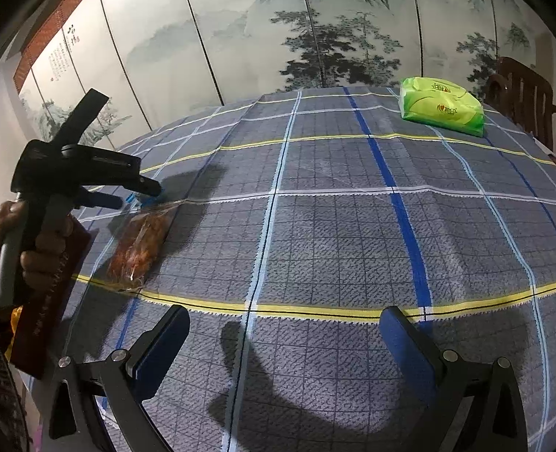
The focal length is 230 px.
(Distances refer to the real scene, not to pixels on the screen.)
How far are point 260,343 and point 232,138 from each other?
0.981ft

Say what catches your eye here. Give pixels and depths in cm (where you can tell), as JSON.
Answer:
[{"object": "dark red tin", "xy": [44, 297]}, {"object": "orange snack bag", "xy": [140, 245], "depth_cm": 16.9}, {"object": "green tissue pack", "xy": [440, 106], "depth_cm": 22.0}]

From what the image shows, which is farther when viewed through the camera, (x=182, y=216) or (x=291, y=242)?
(x=182, y=216)

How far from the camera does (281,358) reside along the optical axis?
0.106 meters

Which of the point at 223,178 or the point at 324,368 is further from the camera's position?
the point at 223,178

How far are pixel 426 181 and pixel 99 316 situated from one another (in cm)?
32.9

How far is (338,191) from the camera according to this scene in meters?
0.186

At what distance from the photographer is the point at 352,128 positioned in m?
0.268

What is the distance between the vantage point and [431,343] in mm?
64

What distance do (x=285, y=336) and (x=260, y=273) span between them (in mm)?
47

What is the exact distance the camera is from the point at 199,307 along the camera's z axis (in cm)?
13.9

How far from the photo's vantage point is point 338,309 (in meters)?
0.119

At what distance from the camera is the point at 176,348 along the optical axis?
0.282 feet

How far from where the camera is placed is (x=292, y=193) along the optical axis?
19.7cm

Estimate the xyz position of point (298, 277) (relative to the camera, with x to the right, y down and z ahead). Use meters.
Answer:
(0.013, 0.032, 0.139)

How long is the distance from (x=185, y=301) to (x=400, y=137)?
0.287 m

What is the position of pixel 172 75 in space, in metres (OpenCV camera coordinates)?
(-0.540, -0.777, 0.867)

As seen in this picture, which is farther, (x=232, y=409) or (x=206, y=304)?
(x=206, y=304)
